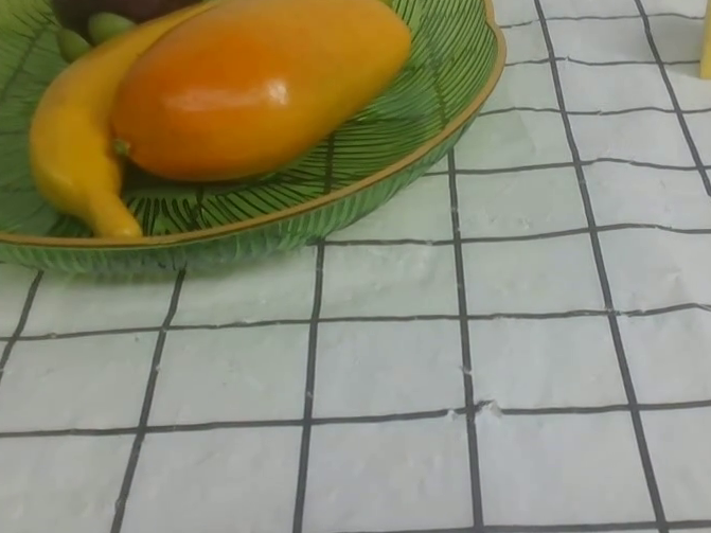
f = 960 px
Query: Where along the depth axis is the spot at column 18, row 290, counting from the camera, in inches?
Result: 13.3
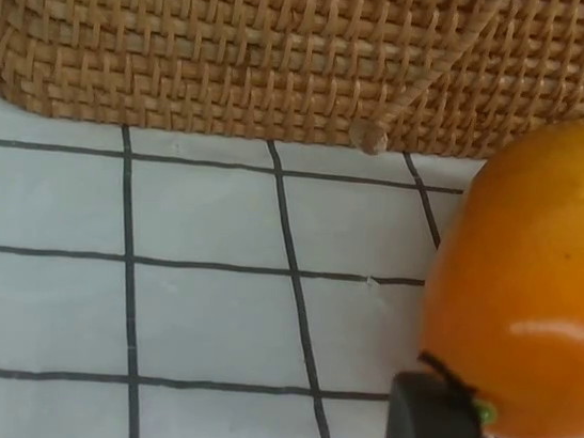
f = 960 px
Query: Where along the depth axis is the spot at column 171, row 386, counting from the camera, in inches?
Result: 9.8
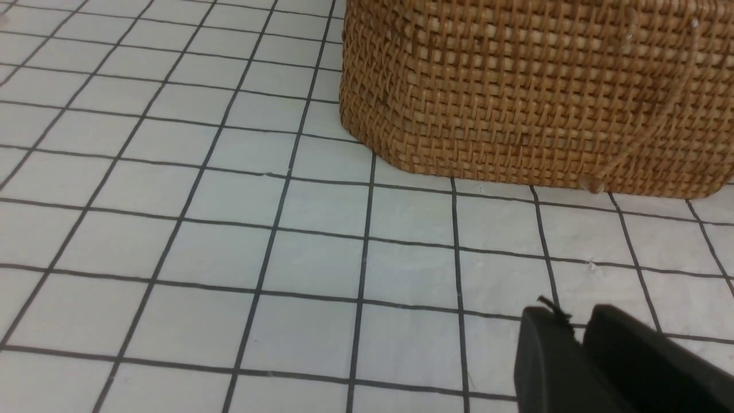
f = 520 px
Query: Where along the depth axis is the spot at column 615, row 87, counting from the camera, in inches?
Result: 10.6
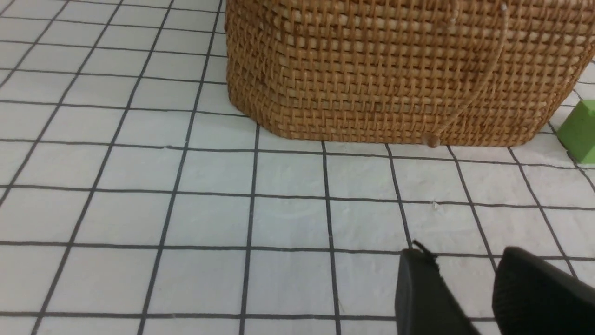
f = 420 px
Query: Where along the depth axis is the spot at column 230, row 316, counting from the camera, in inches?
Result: 8.8
